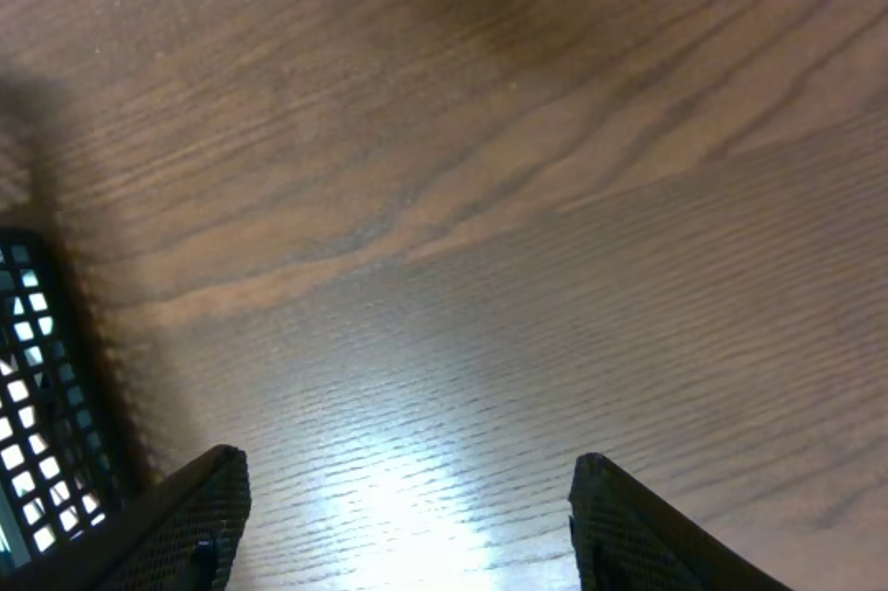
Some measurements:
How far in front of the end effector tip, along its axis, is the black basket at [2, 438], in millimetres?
around 101 millimetres
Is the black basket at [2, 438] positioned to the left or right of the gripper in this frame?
left
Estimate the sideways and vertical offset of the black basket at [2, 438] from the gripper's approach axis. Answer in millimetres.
167 millimetres left, then 73 millimetres down
